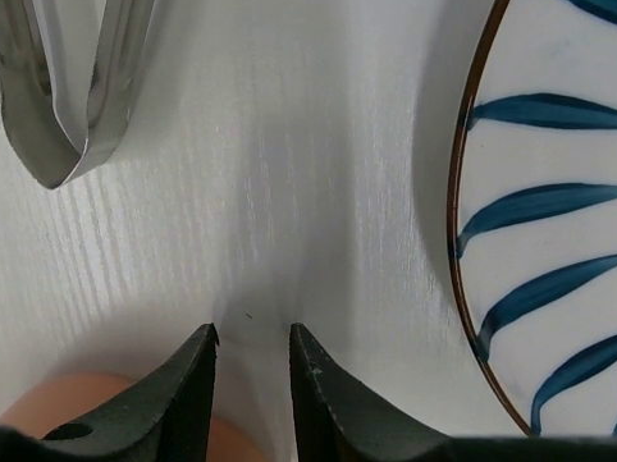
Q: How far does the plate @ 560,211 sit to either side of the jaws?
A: right 7.4 cm
